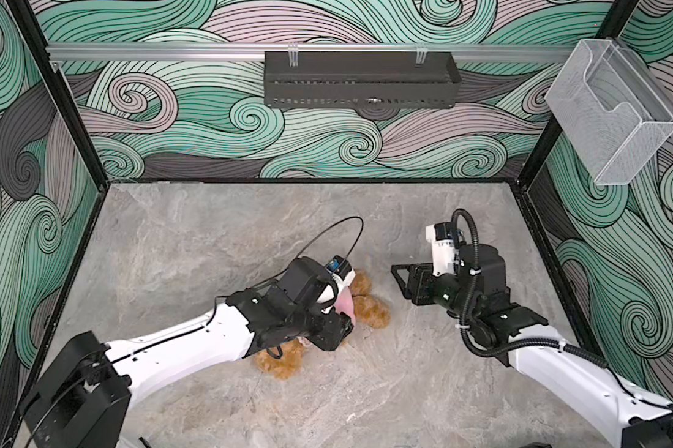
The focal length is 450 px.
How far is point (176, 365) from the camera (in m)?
0.50
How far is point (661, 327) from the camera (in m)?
0.82
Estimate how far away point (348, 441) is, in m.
0.81
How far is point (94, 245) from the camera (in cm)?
111.0
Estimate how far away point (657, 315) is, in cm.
83.5
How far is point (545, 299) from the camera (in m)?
1.00
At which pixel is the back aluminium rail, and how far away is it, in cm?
(53, 51), 96.0 cm
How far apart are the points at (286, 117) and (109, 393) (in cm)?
83.3
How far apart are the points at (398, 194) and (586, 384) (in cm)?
76.0
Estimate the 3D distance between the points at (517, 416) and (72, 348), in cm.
79.2
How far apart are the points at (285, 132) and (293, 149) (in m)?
0.06
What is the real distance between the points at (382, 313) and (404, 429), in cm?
21.8
